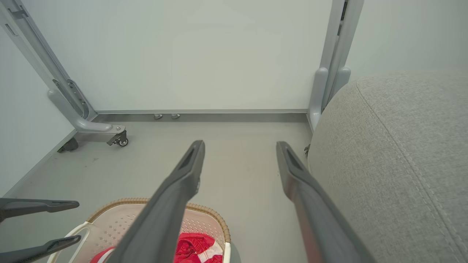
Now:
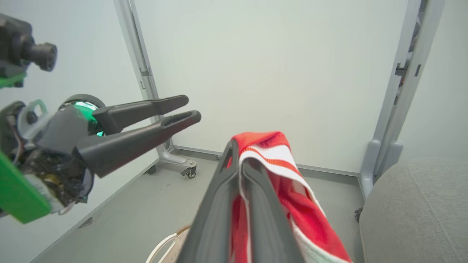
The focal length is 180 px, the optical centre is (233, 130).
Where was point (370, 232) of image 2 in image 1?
[317, 169]
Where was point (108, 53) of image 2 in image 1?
out of view
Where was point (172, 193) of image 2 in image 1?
[100, 167]
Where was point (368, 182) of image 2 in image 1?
[317, 116]
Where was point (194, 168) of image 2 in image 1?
[124, 133]
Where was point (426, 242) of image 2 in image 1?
[386, 174]
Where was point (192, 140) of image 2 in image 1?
[117, 101]
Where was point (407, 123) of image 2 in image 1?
[354, 43]
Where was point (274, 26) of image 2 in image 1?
out of view
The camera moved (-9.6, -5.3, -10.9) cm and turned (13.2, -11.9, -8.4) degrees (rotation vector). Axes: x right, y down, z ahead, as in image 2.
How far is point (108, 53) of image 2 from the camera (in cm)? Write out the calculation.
Same point in image 1: out of view, so can't triangulate
Depth ~ 61.8 cm
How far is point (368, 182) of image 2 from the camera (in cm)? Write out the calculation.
Same point in image 1: (317, 116)
Lens distortion: small
With the camera's turn undone = (317, 116) rotated by (-13.2, 11.9, 8.4) degrees = (368, 176)
Shift in y = 176 - 182 = -6 px, too small to triangulate
Depth ~ 63.0 cm
